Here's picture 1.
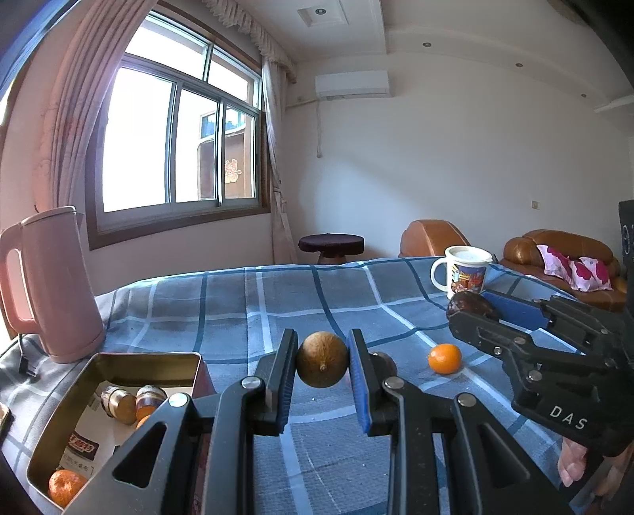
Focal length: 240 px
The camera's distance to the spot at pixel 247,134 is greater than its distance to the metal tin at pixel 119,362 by 1.9 m.
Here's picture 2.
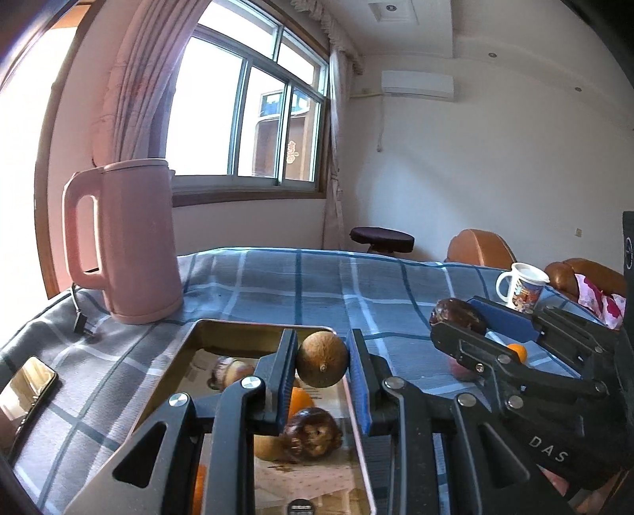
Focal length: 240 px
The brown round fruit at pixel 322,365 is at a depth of 0.1 m.
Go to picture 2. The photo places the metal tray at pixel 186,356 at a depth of 0.2 m.
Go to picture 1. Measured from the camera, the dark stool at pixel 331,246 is 2.1 m away.
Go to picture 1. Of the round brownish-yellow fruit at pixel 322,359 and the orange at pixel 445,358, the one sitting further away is the orange.
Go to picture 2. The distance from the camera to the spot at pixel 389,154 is 2.3 m.
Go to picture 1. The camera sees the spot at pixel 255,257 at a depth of 2.3 m.
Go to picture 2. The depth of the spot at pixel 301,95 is 1.8 m.
